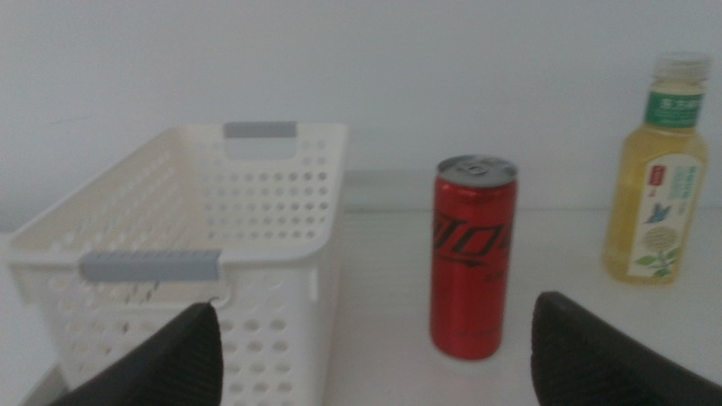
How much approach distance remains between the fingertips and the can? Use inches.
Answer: 8.0 inches
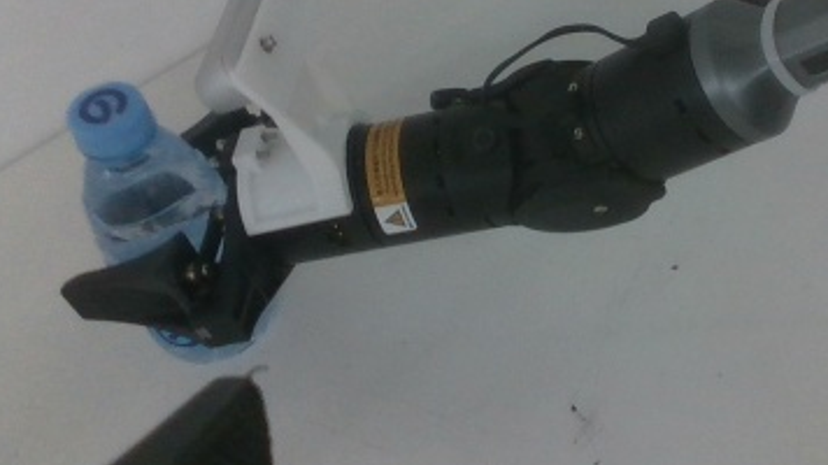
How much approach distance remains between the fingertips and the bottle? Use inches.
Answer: 12.2 inches
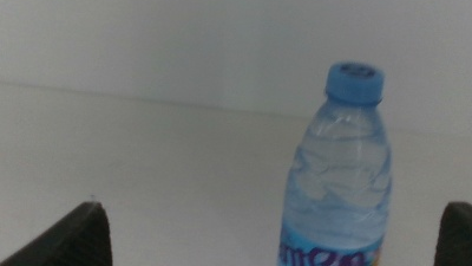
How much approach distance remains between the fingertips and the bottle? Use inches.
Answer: 6.8 inches
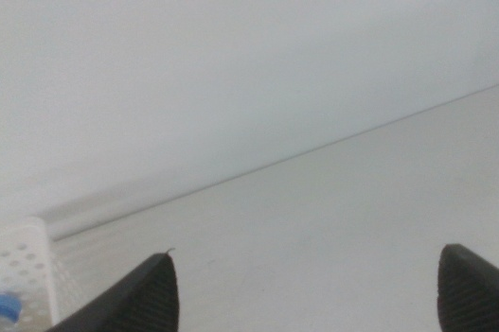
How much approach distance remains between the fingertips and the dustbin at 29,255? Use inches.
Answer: 9.9 inches
